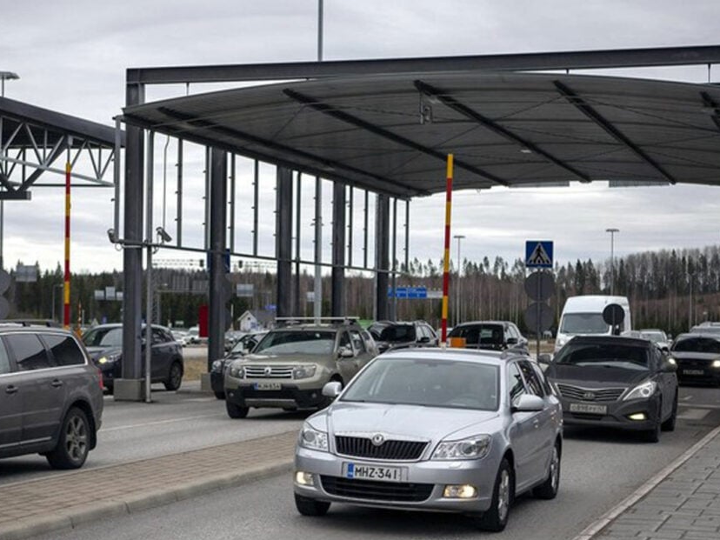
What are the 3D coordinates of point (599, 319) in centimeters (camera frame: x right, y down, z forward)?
(728, 151, 4306)

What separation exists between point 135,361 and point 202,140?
5308mm

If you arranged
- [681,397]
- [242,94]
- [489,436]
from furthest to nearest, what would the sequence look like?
1. [681,397]
2. [242,94]
3. [489,436]

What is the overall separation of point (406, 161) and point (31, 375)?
23.1 meters

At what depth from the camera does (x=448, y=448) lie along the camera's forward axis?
1065 centimetres

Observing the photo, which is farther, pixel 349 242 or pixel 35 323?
pixel 349 242

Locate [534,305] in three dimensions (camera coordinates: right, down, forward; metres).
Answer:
(3.27, 0.67, 26.57)

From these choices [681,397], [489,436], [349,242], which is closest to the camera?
[489,436]

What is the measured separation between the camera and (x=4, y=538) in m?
9.65

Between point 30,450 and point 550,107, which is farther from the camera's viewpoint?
point 550,107

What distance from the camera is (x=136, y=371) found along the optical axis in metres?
29.2

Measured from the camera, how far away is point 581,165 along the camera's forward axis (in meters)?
36.6

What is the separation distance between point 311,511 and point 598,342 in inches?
457

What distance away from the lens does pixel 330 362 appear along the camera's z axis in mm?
23790

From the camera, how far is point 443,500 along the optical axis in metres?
10.5

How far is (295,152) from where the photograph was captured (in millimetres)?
34193

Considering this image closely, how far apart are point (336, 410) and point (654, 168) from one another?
2640 centimetres

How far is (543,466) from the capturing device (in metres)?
12.7

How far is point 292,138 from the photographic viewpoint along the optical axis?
3194 cm

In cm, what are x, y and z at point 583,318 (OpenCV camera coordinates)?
(684, 149, 4326)

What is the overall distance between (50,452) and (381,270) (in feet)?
102

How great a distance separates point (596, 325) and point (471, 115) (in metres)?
15.8

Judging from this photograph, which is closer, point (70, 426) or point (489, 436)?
point (489, 436)
